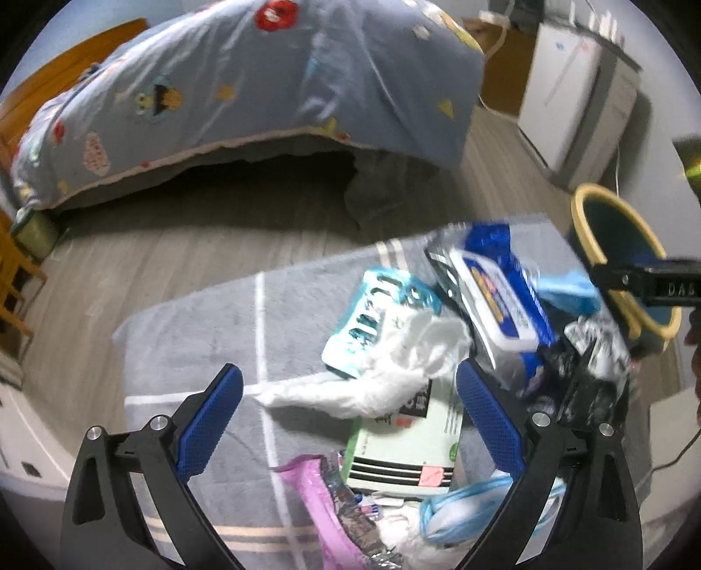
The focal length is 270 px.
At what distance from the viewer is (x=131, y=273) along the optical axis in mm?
543

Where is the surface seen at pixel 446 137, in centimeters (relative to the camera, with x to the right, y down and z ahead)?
(16.6, -26.4, 39.4)

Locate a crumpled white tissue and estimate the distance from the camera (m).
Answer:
(384, 372), 0.139 m

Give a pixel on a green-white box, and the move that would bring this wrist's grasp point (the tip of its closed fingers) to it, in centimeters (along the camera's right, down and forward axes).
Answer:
(412, 443), offset (3.9, 6.1, 1.6)

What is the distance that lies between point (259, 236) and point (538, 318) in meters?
0.551

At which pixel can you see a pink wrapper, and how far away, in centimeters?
(316,486), 12.9 centimeters

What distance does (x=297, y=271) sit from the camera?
0.785ft

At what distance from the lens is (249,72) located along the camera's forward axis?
1.095 ft

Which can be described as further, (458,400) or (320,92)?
(320,92)

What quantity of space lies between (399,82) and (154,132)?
541 mm

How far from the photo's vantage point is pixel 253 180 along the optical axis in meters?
0.685

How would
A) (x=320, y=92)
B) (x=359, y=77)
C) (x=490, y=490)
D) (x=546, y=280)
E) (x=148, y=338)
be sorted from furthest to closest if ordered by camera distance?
(x=320, y=92)
(x=359, y=77)
(x=148, y=338)
(x=546, y=280)
(x=490, y=490)

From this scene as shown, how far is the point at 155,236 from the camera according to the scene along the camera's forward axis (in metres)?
0.601

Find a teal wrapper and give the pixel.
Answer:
(376, 307)

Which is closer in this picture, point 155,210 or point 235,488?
point 235,488

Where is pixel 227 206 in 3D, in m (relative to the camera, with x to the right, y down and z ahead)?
(-0.326, -0.220, 0.637)

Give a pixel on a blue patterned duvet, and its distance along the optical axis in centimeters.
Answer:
[262,87], 35.7 centimeters

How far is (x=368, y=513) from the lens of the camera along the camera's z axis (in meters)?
0.134

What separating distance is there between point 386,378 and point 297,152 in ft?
1.651

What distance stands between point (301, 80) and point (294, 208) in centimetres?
31.6

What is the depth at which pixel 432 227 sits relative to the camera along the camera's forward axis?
571mm

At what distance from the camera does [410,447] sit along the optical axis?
14.5cm
